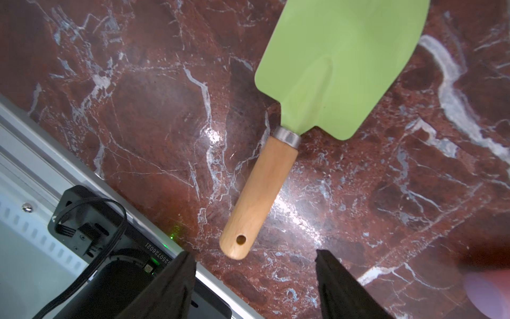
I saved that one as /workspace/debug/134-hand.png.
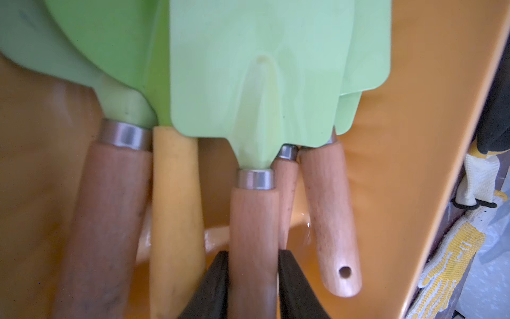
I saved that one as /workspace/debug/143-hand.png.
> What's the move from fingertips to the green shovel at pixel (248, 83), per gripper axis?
Left: 0.1 inches, up: 3.2 inches, forward: 0.3 inches
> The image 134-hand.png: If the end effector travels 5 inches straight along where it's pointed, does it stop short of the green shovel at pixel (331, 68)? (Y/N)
N
